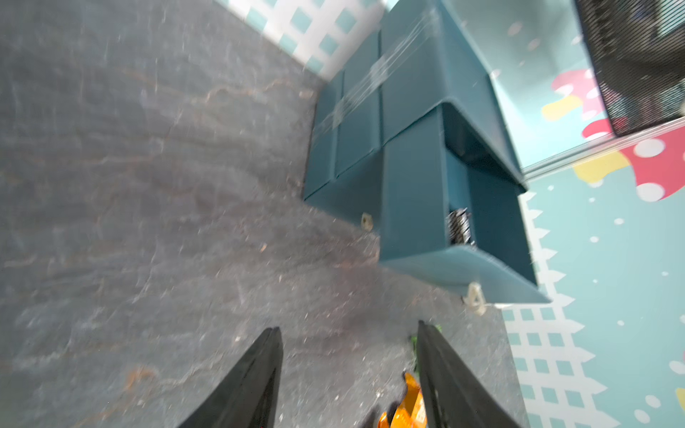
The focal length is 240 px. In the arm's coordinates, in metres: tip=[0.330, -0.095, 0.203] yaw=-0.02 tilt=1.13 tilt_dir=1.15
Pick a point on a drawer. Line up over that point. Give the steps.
Drawer: pixel (411, 192)
Going straight down, the gripper lands at: (213, 348)
Error right in the image: about 0.068 m
Error up in the image: about 0.096 m
Image right, in the arm's axes = (cos(yaw), sin(yaw)) = (cos(-0.02), sin(-0.02)) = (1.000, -0.020)
Image up, in the arm's axes = (-sin(yaw), cos(yaw)) = (0.020, 1.000)
Move = error right * image right + error up * image up = 0.068 * (1.000, -0.020) + 0.096 * (0.020, 1.000) = (0.070, 0.095) m
Goal = tip + move = (0.330, -0.095) + (0.070, 0.095) = (0.400, 0.000) m
Length of the move = sqrt(0.070^2 + 0.095^2) = 0.118 m
Already lined up (within 0.02 m)? 0.118 >= 0.02, so no
